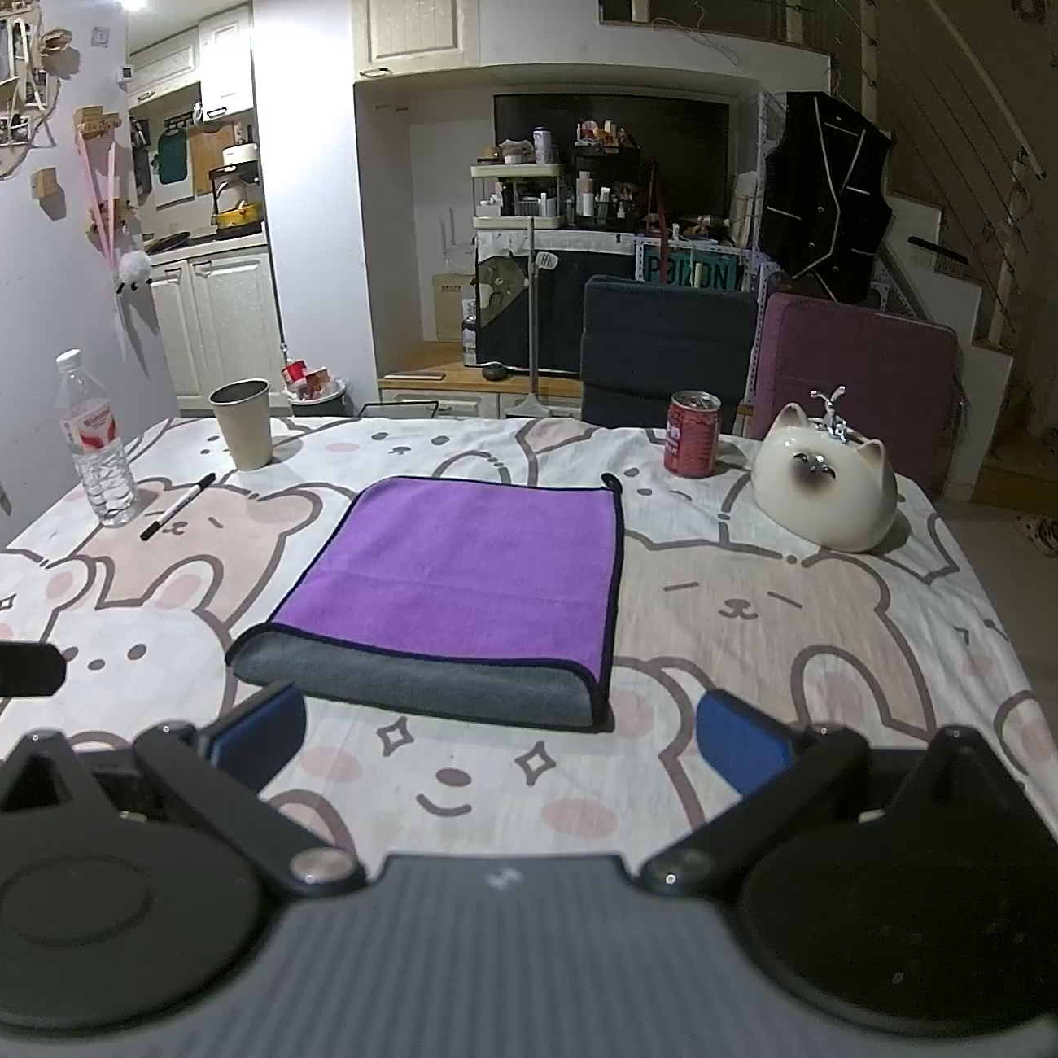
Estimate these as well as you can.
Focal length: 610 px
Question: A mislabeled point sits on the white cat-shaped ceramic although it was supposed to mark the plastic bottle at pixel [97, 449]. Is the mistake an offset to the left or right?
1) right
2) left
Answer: 1)

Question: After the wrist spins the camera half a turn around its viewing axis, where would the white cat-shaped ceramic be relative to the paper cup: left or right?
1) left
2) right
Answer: 1)

